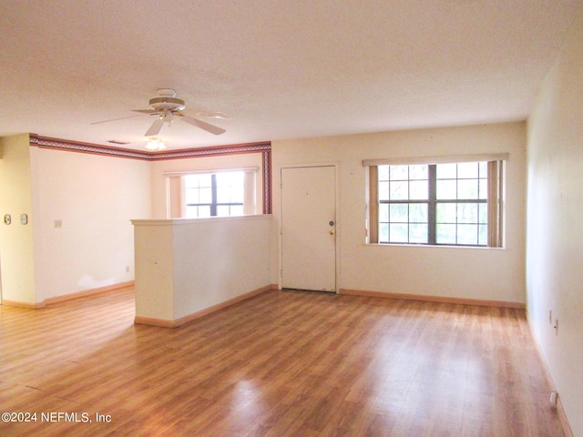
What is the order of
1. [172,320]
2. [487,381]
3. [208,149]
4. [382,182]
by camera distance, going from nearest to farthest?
[487,381]
[172,320]
[382,182]
[208,149]

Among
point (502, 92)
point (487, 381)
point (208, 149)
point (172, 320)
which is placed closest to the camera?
point (487, 381)

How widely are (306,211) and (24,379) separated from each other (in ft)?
13.2

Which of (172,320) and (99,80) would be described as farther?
(172,320)

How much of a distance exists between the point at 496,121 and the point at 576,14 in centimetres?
296

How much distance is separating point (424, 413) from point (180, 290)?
114 inches

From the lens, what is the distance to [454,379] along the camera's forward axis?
9.84 ft

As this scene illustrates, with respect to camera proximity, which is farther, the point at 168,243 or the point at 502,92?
the point at 168,243

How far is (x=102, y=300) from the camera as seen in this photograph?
579 cm

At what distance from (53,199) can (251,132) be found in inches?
118

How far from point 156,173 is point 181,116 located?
4.05m

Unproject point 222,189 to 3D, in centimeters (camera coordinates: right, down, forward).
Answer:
(-121, -50, 695)

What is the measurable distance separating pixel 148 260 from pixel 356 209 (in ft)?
9.62

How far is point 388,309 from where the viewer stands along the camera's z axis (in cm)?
497

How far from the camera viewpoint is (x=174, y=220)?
4371mm

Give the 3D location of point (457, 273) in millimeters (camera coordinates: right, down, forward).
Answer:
(2188, 725, 5219)

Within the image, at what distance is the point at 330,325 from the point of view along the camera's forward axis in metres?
4.37

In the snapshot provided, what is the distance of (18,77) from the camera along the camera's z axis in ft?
10.1

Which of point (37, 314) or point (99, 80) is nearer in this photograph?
point (99, 80)

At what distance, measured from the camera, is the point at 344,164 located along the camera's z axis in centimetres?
581

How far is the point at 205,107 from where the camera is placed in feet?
13.3

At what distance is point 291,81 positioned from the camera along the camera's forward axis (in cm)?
325

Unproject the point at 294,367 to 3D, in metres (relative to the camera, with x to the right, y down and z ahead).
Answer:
(0.03, 1.22, 3.25)
